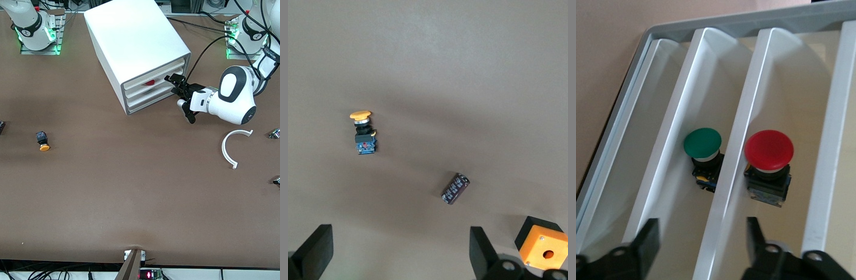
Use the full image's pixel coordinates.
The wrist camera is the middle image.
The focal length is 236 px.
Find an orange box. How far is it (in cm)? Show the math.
Location: (544, 246)
Edges: (532, 267), (554, 222)
Span in the image = sqrt((554 - 532)**2 + (267 - 222)**2) = 50 px
Physical span ~ 10.5 cm
Distance = focal length * physical span / span in the image = 236 * 10.5 / 50 = 49.6 cm
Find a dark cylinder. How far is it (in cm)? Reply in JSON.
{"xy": [455, 188], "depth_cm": 47.2}
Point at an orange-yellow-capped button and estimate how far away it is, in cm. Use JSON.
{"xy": [363, 134], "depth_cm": 44.6}
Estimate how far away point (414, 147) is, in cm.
47.6
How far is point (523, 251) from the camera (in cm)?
48.4
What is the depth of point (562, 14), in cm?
38.6
